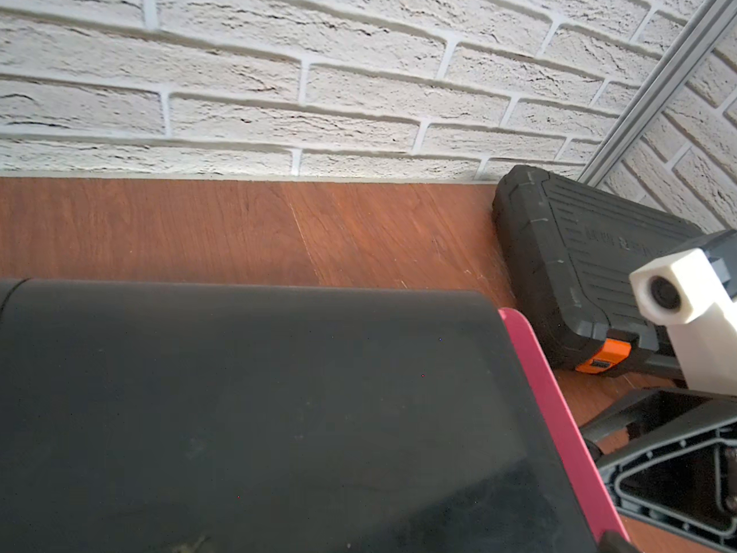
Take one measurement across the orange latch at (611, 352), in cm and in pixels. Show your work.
Physical size ≈ 5.0 cm
Edges: (589, 373), (624, 341)
Size in the image = √((624 − 589)² + (373 − 341)²) = 47 px
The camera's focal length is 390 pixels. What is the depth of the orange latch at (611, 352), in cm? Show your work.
Distance = focal length × physical size / size in the image = 390 × 5.0 / 47 = 41.5 cm
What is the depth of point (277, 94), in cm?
41.0
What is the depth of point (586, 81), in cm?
57.9
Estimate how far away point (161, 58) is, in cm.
34.6
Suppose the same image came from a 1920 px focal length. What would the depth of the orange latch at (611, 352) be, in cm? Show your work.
Distance = focal length × physical size / size in the image = 1920 × 5.0 / 47 = 204.3 cm
